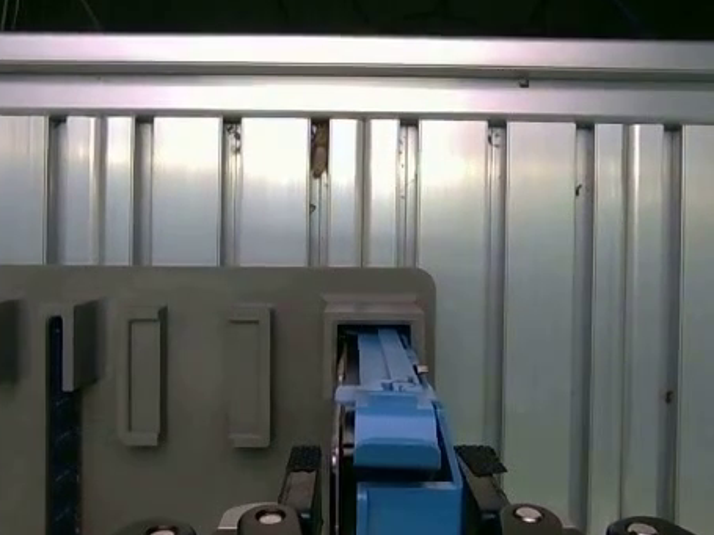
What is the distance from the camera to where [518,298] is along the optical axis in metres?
0.284

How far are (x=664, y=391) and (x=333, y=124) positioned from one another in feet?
0.640

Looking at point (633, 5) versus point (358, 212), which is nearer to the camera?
point (358, 212)

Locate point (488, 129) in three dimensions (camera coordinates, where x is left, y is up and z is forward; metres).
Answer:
(-0.060, 0.063, 0.283)

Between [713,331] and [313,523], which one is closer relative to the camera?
[313,523]

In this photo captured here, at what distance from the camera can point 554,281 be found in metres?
0.284

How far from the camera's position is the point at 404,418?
0.439 ft

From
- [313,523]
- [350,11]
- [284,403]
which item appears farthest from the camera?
[350,11]

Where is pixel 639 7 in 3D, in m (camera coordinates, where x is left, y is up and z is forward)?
(-0.508, 0.468, 1.093)

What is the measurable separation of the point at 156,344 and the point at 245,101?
0.375ft

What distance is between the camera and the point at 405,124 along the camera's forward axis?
11.10 inches

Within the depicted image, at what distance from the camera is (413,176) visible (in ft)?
0.928

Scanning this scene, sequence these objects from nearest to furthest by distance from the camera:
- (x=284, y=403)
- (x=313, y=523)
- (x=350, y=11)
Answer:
(x=313, y=523)
(x=284, y=403)
(x=350, y=11)

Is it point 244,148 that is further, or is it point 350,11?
point 350,11

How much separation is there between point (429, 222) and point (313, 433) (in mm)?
107

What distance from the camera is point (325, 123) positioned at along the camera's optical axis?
0.281 meters

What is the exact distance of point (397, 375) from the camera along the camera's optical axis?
6.88 inches

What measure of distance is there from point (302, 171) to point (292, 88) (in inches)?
1.50

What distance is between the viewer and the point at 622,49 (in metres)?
0.276

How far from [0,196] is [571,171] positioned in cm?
26.0

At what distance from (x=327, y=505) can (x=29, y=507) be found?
0.207 metres

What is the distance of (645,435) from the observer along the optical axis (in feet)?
0.946

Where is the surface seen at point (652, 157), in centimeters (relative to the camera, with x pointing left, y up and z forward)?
(-13.4, 5.0, 28.1)
